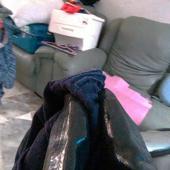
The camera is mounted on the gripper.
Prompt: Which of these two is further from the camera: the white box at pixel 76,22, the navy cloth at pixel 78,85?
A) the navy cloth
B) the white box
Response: B

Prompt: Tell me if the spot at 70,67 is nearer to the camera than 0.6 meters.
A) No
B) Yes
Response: A

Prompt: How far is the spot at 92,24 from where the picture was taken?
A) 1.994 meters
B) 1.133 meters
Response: B

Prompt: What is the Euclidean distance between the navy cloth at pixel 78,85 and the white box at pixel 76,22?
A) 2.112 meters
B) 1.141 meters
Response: B

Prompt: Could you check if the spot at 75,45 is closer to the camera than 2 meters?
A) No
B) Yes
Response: B

